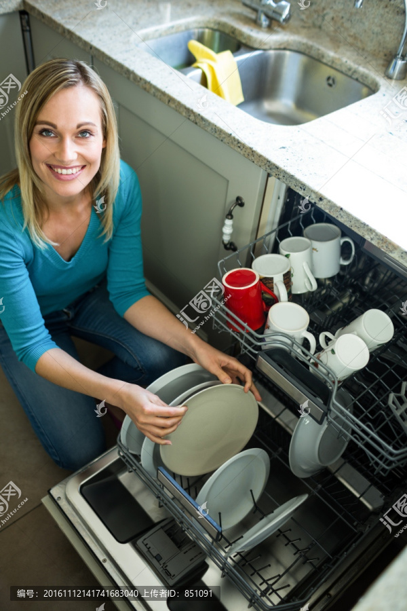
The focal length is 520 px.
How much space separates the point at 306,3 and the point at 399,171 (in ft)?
2.59

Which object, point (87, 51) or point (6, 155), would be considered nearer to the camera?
point (87, 51)

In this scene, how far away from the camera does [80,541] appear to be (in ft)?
3.33

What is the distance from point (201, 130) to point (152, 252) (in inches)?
20.6

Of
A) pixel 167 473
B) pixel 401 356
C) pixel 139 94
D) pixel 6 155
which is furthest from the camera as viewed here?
pixel 6 155

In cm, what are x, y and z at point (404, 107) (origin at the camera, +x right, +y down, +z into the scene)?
(49, -48, 126)

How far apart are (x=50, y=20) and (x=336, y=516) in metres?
1.45

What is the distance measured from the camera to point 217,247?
136 centimetres

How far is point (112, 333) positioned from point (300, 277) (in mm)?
539

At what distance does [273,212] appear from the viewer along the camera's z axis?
1.18 meters

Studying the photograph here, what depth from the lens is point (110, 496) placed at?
104cm

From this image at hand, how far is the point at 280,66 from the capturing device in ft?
5.05

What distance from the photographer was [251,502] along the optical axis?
103cm

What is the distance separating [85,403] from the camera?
129cm

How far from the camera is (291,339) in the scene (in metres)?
0.86

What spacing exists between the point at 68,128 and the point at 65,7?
0.71m

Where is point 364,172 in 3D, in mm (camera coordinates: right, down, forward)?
(321, -266, 1036)

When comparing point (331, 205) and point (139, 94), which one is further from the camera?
point (139, 94)

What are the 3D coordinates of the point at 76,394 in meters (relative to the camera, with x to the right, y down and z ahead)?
(-0.31, 0.22, 1.27)

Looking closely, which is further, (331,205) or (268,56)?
(268,56)

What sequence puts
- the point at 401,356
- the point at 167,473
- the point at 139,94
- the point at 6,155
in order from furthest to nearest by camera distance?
1. the point at 6,155
2. the point at 139,94
3. the point at 401,356
4. the point at 167,473

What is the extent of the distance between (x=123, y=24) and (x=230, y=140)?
0.61 m

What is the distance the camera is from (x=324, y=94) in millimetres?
1491
